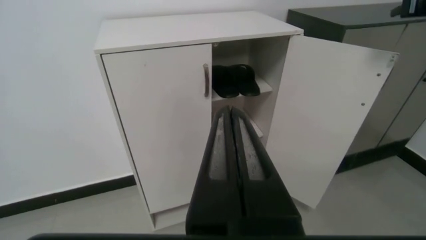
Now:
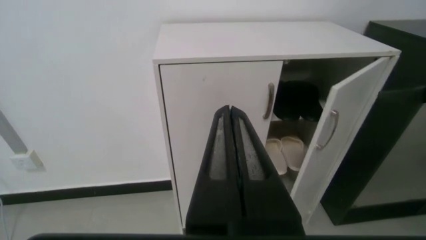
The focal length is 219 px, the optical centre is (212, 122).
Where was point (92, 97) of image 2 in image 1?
[39, 99]
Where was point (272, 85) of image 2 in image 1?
[206, 66]
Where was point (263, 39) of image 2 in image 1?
[196, 28]
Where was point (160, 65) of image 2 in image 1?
[101, 54]
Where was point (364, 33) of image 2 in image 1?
[285, 20]
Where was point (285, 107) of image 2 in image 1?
[225, 87]
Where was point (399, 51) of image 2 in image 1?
[302, 30]
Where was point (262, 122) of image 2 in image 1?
[204, 100]
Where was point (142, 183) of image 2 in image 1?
[105, 182]
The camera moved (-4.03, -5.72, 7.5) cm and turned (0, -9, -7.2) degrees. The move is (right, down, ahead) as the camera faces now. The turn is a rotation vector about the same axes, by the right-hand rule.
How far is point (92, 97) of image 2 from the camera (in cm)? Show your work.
In image 1: (39, 99)
Lens distortion: small
Corrected for the turn = (39, 99) rotated by (0, 9, 7.2) degrees = (93, 84)
Shift in y = 84 − 97 = -13 px
Pixels from centre = 84 − 122 = -38 px
Depth = (focal length × move down − pixels from centre × move ahead) ÷ shift = (219 × (-5.72) − (-38) × 7.5) ÷ (-13) = (-1252.68 − (-285)) ÷ (-13) = -967.68 ÷ (-13) = 74.4 cm
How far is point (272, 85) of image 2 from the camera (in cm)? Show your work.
In image 1: (206, 66)
Lens distortion: small
Corrected for the turn = (206, 66) rotated by (0, 9, 7.2) degrees = (248, 67)
Shift in x = 248 − 272 = -24 px
Pixels from centre = 248 − 212 = 36 px
Depth = (focal length × move right − pixels from centre × move ahead) ÷ shift = (219 × (-4.03) − 36 × 7.5) ÷ (-24) = (-882.57 − 270) ÷ (-24) = -1152.57 ÷ (-24) = 48.0 cm
